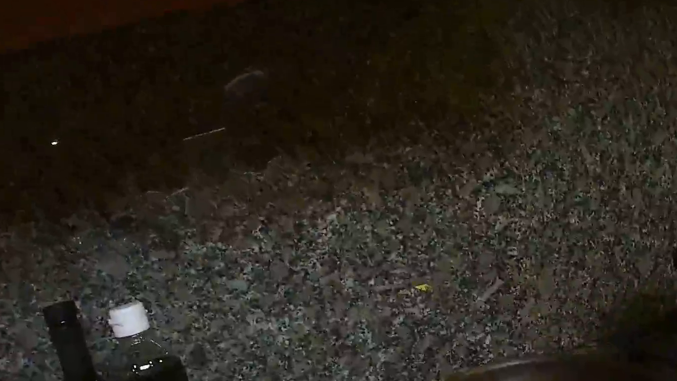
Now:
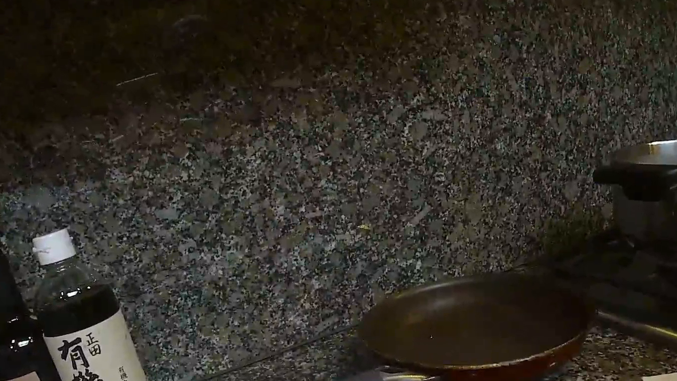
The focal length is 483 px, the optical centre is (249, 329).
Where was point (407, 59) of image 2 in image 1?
[481, 134]
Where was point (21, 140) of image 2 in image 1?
[100, 209]
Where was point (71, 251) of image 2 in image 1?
[145, 325]
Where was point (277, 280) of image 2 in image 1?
[342, 352]
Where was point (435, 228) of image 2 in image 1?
[505, 302]
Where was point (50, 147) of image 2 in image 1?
[127, 218]
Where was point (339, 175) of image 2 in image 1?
[410, 249]
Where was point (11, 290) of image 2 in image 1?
[83, 357]
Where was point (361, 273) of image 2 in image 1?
[429, 347]
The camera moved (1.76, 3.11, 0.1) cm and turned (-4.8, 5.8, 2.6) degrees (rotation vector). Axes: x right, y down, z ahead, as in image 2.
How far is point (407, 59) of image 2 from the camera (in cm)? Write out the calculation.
Match in image 1: (481, 134)
Lens distortion: too large to triangulate
Estimated depth ≈ 50.6 cm
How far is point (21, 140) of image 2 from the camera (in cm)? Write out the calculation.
Match in image 1: (100, 209)
Lens distortion: too large to triangulate
Estimated depth ≈ 42.8 cm
